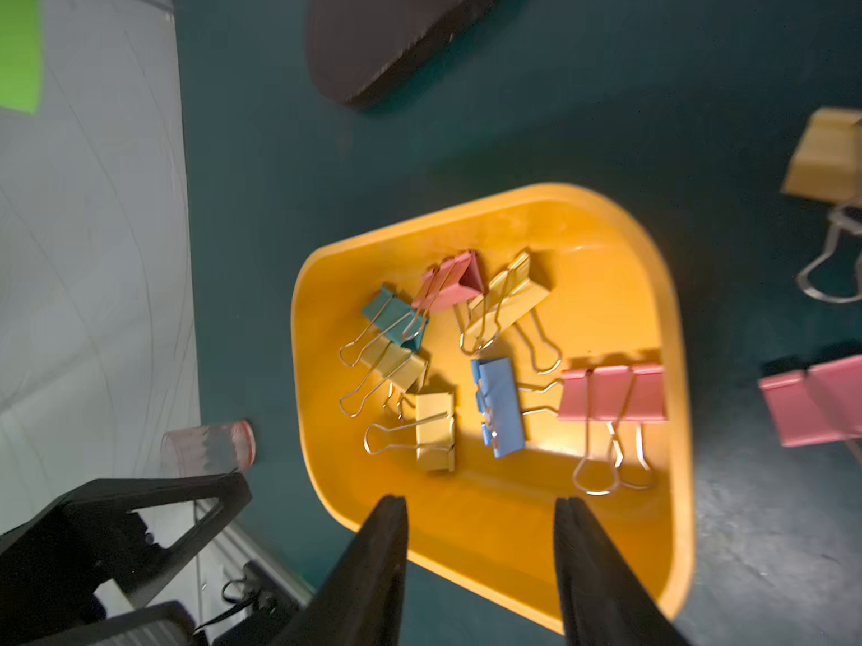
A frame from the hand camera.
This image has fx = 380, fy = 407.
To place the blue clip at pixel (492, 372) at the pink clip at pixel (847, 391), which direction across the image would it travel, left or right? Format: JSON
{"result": "right"}

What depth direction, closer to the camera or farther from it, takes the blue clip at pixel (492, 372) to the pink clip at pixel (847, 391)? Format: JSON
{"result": "closer"}

